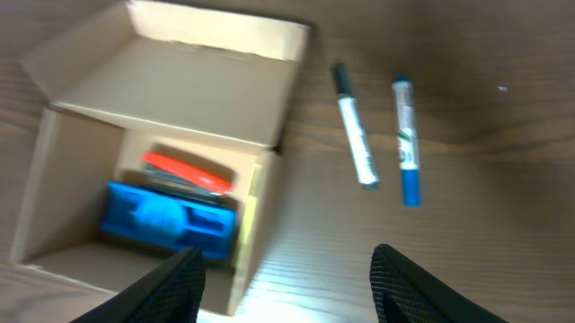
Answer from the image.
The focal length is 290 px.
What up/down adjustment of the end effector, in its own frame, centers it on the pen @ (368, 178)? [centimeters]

The up/down move of the end effector in its own frame that lines it up with the pen @ (368, 178) is 7.3 centimeters down.

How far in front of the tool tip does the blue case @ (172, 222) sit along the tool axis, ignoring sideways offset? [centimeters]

About 17.5 centimeters.

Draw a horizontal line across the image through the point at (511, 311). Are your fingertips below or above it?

The fingertips appear above the point at (511, 311) in the image.

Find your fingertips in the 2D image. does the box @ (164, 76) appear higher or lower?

The box @ (164, 76) is higher in the 2D image.

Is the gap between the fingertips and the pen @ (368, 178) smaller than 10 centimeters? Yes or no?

no

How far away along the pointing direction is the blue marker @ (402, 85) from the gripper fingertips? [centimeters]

I'd say 24.3 centimeters.

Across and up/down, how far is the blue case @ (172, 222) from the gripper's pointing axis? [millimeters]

To center the blue case @ (172, 222) on the tool axis, the gripper moves 117 millimeters to the left and 114 millimeters down.

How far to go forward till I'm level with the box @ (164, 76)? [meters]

Approx. 0.214 meters.

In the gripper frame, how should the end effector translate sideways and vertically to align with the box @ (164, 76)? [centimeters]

To center the box @ (164, 76) on the tool axis, the gripper moves 11.7 centimeters to the left and 2.8 centimeters up.

